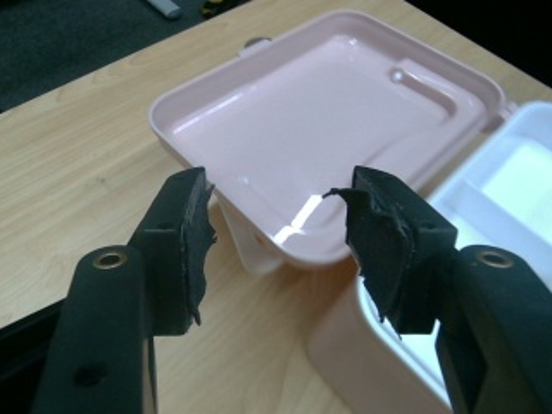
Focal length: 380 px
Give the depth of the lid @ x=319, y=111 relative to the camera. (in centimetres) approximately 28.6 cm
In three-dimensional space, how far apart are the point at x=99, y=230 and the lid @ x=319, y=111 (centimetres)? approximately 20.3 cm
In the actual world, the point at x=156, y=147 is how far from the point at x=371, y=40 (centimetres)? approximately 21.8 cm
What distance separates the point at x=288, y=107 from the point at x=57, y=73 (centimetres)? approximately 130.8 cm
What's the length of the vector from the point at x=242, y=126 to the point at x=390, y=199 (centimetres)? approximately 19.4 cm
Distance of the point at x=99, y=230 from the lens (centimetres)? approximately 30.3 cm
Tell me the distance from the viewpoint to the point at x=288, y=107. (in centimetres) approximately 28.5 cm
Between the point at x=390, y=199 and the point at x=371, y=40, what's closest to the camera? the point at x=390, y=199
